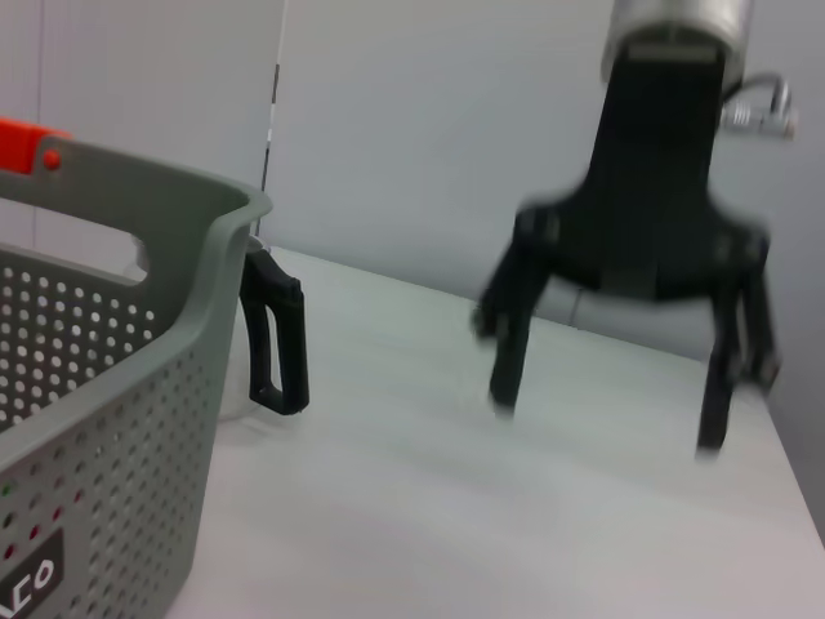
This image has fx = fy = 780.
Q: How far does the black handle extend at its longest? Answer in millimetres. Tell me briefly.
A: 108 mm, roughly.
Q: Check whether the width of the black handle is under 88 mm. Write 1 for yes and 0 for no.
A: 1
Q: Tell me how far into the scene the black label sits, measured from the camera. Answer in millimetres. Tell me briefly.
A: The depth is 229 mm.
Q: Please report the distance between the lens and the black handle. Answer in millimetres. Tell me briefly.
A: It's 499 mm away.
